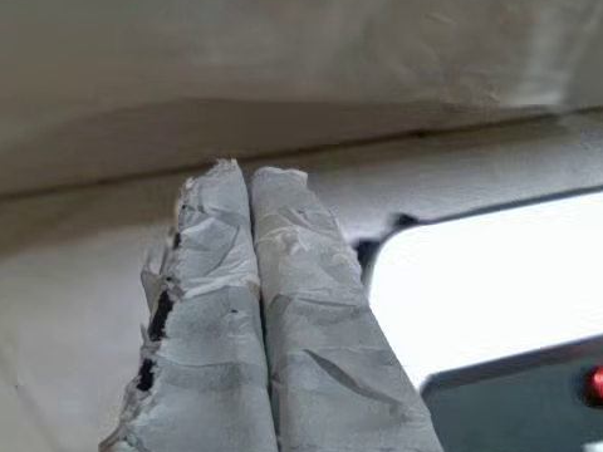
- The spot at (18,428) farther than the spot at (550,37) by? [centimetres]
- 18.5 centimetres
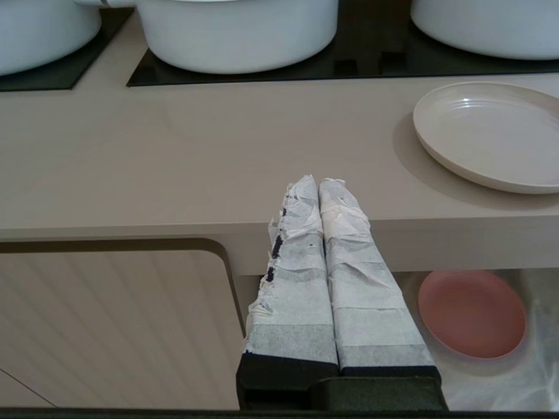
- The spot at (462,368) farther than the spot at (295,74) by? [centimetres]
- 11.2 centimetres
